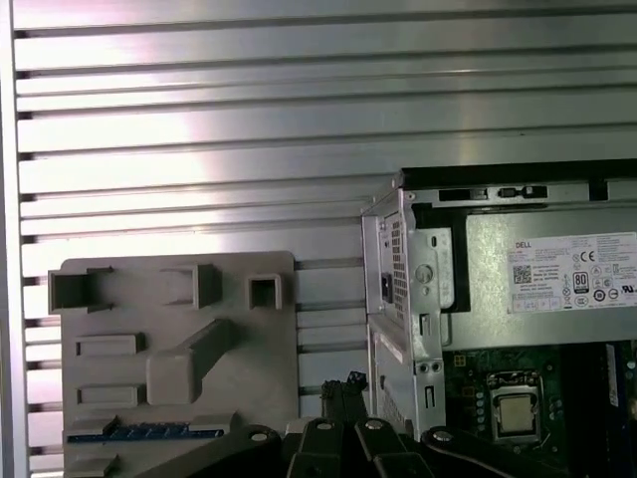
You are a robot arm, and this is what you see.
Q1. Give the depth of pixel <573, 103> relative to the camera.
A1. Looks like 15.3 inches.

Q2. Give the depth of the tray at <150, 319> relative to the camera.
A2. Looks like 14.4 inches.

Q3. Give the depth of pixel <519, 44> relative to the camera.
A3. Looks like 15.3 inches.

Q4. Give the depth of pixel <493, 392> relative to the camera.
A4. Looks like 14.1 inches.

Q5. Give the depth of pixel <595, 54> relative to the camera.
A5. Looks like 15.3 inches.

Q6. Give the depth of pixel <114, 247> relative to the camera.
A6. Looks like 14.7 inches.

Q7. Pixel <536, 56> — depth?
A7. That's 15.3 inches.

